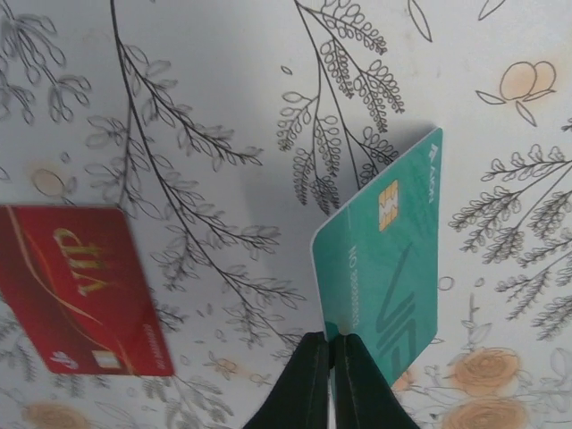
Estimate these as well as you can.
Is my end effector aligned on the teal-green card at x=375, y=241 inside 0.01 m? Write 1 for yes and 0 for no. 0
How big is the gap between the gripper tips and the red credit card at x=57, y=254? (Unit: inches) My estimate: 3.9 in.
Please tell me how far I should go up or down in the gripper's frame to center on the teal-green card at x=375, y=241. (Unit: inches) It's 1.0 in up.
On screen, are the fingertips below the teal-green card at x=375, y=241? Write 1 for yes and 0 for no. 1.
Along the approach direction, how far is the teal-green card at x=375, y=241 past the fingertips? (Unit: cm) Something like 1.2 cm.
